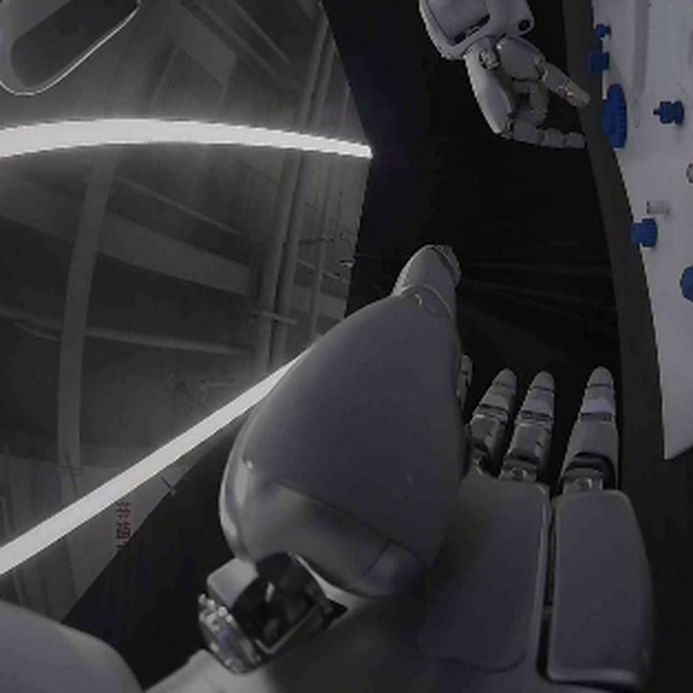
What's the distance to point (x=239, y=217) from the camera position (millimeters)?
2378

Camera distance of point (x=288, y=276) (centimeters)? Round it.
222

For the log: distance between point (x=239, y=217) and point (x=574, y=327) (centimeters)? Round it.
242

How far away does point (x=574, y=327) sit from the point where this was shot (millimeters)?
873

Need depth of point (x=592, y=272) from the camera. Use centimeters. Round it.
86

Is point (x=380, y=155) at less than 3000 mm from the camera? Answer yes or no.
yes

